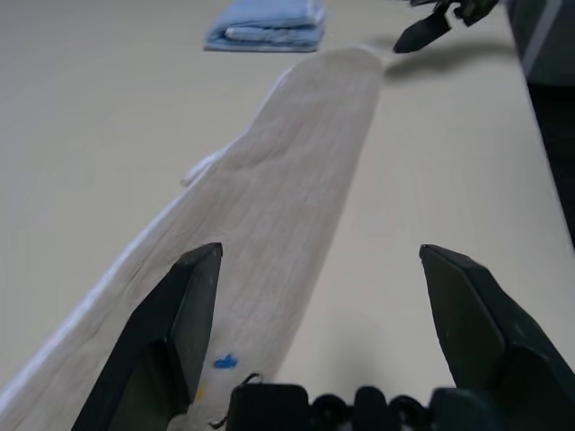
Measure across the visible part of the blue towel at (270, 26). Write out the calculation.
Physical size ≈ 15.9 cm
Endpoints: (212, 26), (323, 26)
Size in pixels = 323 - 212 = 111 px
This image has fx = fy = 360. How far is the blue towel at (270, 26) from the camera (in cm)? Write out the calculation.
Distance from the camera = focal length · physical size / size in pixels = 360 · 15.9 / 111 = 51.6 cm
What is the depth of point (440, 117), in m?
0.392
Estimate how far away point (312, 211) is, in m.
0.275
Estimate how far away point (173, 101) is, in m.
0.412
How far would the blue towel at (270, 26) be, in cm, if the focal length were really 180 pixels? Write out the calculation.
Distance from the camera = focal length · physical size / size in pixels = 180 · 15.9 / 111 = 25.8 cm
